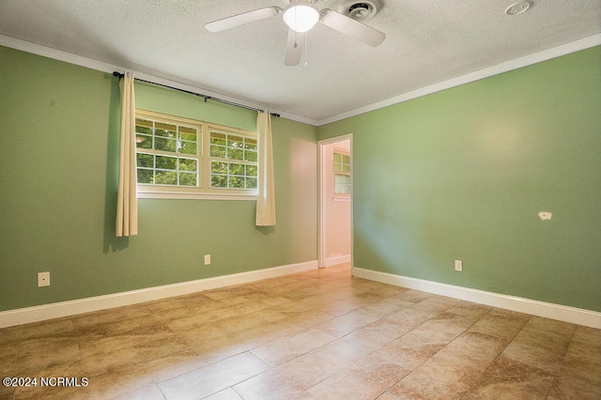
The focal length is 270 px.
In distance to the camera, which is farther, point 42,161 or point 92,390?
point 42,161

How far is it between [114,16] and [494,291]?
4430 mm

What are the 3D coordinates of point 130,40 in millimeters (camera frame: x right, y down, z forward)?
(-1580, -1476, 2541)

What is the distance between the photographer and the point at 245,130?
4.07 meters

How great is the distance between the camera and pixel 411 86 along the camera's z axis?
3562 millimetres

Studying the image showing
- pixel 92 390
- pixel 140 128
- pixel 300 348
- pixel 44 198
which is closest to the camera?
pixel 92 390

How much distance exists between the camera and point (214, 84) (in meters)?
3.51

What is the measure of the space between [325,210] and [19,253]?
3931 millimetres

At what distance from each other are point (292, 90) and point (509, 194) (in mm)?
2804

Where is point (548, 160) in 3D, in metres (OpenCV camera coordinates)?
(2.41, -0.39, 2.66)

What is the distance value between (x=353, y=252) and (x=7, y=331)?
3.92 metres

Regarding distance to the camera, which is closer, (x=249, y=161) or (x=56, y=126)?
(x=56, y=126)

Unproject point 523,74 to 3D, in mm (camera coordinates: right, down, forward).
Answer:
(2287, -1286, 2811)

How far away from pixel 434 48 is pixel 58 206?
3.97 m

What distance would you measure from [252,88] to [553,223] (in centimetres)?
363

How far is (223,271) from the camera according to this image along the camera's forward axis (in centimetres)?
377

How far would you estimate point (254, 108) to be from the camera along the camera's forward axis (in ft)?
13.5

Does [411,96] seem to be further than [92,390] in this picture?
Yes

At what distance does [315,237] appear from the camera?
16.1 ft

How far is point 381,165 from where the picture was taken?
404cm

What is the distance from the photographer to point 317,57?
110 inches

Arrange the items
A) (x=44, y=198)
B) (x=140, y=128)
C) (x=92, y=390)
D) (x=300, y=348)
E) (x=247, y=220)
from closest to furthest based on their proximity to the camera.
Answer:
(x=92, y=390)
(x=300, y=348)
(x=44, y=198)
(x=140, y=128)
(x=247, y=220)

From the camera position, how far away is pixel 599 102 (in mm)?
2414
